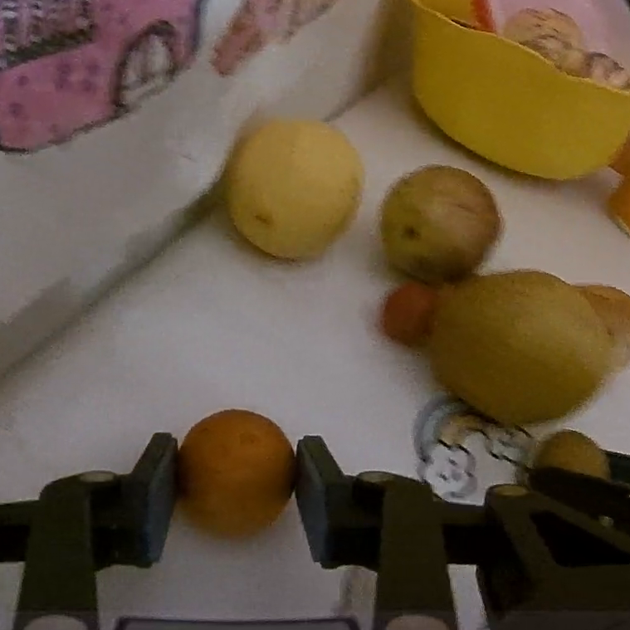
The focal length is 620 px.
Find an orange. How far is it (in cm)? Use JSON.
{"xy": [235, 481], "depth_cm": 13.9}
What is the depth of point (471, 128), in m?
0.368
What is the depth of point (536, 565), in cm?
6.7
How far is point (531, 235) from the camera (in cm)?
33.1
